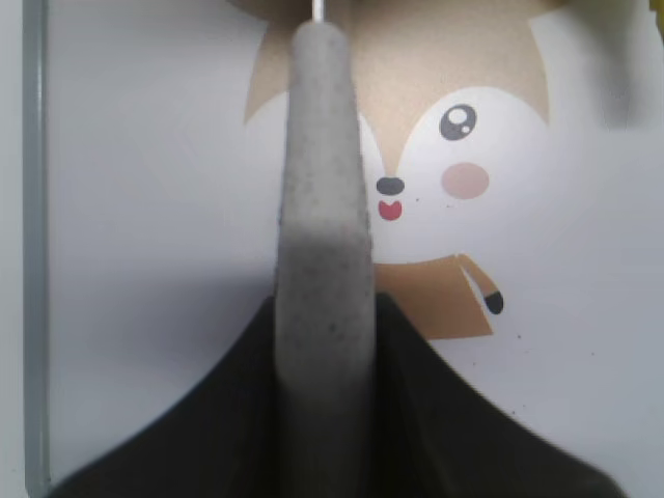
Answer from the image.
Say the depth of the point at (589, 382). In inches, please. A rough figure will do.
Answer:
I'd estimate 6 in.
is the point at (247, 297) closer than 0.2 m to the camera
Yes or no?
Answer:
yes
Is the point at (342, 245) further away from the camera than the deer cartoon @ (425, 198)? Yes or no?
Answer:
no
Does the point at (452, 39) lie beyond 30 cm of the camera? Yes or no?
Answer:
no
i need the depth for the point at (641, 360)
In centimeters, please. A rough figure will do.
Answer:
Somewhere near 15 cm.
